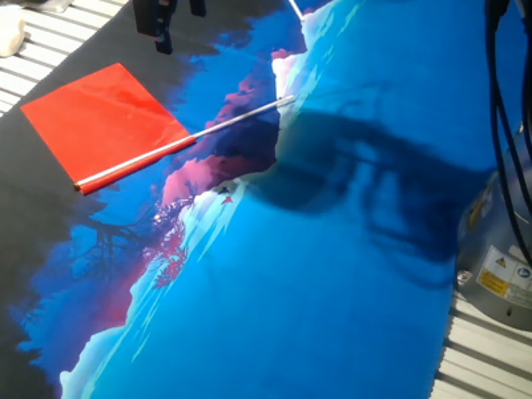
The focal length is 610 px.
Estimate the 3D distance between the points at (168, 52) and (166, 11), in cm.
6.1
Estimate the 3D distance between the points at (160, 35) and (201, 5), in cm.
10.0
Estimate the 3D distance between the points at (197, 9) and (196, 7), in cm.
0.4
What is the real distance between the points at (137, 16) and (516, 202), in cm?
48.7
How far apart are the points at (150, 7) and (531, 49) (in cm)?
41.9
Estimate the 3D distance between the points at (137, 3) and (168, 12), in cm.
4.3
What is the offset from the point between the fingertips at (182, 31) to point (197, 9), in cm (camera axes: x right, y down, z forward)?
1.8, -3.3, 1.9
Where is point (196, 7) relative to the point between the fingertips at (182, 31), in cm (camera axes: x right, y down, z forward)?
1.6, -3.7, 1.7
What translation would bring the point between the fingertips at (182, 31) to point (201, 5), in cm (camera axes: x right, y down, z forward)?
2.4, -3.7, 1.0
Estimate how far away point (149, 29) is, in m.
0.745
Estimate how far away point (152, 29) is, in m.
0.739
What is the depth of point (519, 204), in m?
0.673
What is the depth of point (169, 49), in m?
0.789
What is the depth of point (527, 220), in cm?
66.6
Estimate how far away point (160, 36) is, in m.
0.768
